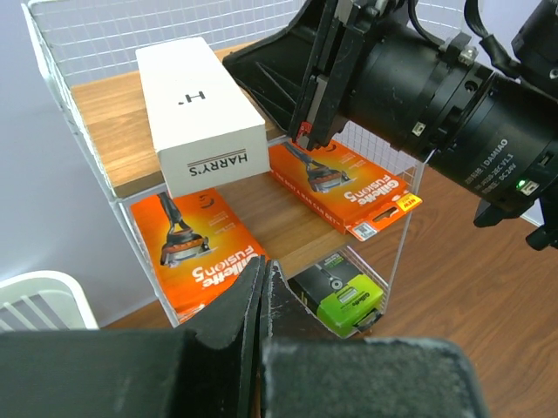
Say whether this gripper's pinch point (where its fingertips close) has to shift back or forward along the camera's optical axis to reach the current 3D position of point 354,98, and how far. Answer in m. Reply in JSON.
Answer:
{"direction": "forward", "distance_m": 0.034}

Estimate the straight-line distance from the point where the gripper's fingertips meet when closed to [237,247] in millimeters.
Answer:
201

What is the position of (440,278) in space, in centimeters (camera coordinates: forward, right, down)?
(62.5, 28.9, 12.3)

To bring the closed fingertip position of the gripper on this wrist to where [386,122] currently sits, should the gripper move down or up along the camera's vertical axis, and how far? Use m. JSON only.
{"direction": "up", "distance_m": 0.072}

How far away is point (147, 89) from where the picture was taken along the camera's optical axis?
200mm

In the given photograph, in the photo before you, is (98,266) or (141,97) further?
(98,266)

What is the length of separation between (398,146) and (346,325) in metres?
0.38

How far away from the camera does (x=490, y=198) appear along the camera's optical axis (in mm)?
176

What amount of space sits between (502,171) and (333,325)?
1.285ft

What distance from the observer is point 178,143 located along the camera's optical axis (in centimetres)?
15.5

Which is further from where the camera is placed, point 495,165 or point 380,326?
point 380,326

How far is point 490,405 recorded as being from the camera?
0.47 meters

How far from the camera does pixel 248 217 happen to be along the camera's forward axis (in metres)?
0.41

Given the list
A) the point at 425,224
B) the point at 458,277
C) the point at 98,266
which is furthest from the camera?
the point at 425,224

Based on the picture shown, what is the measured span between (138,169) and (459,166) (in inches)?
7.08

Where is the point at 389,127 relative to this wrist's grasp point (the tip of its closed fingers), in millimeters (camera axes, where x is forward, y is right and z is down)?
(31, 64, -69)

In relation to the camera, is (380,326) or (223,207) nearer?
(223,207)

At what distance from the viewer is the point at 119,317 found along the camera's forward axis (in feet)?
1.98

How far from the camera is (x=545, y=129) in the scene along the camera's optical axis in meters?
0.15

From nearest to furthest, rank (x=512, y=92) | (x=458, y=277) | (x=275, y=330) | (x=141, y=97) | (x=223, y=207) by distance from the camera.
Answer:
(x=275, y=330)
(x=512, y=92)
(x=141, y=97)
(x=223, y=207)
(x=458, y=277)

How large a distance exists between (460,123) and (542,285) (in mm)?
606

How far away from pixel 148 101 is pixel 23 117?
28.7cm

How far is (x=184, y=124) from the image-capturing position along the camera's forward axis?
166 mm

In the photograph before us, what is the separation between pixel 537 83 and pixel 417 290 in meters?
0.52

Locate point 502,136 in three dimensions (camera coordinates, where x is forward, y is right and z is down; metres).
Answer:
(0.157, 0.102, -0.035)

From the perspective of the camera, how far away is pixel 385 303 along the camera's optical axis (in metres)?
0.55

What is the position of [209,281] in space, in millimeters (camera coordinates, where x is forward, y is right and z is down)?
(318, -70, 65)
